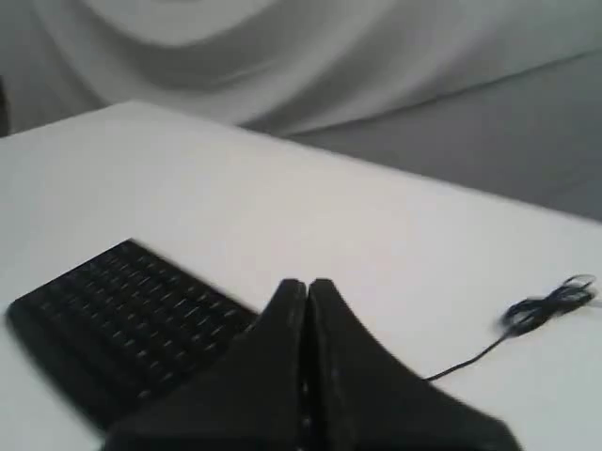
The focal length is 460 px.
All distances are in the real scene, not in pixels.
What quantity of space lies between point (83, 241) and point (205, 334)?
262 mm

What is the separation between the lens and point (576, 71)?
3.017 feet

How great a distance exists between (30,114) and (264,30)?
0.885 meters

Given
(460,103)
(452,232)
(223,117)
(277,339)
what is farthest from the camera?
(223,117)

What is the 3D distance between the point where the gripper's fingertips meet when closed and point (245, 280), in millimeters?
392

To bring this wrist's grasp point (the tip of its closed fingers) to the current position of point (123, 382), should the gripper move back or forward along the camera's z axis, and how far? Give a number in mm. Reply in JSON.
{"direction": "forward", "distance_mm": 247}

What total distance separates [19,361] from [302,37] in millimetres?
991

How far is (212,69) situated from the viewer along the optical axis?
4.274 feet

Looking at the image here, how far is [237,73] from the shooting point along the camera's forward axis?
4.275 ft

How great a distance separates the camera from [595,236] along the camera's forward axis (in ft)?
1.878

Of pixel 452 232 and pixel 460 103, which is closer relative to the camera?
pixel 452 232

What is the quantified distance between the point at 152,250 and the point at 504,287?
0.399 meters

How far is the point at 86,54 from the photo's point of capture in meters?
1.327

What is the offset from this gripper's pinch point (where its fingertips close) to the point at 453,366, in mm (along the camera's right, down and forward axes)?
(130, 104, 281)

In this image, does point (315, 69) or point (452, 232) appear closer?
point (452, 232)

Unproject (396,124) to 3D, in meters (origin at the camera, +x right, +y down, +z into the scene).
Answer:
(0.240, -0.207, 1.160)

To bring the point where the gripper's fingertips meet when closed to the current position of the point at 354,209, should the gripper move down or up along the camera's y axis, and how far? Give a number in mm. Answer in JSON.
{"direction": "up", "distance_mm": 31}

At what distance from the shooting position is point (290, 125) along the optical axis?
1305mm

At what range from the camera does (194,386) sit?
67mm

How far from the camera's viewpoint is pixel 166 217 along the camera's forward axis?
0.626m

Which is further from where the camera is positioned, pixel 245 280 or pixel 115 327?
pixel 245 280

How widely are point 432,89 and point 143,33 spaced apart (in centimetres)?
76.7

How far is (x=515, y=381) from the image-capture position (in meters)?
0.388

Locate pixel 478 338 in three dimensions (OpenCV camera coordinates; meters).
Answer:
(0.164, 0.121, 0.429)

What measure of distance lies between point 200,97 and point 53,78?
46.4cm

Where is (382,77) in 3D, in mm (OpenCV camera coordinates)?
(199, -315, 1130)

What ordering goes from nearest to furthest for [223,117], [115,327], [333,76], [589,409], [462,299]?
[589,409] < [115,327] < [462,299] < [333,76] < [223,117]
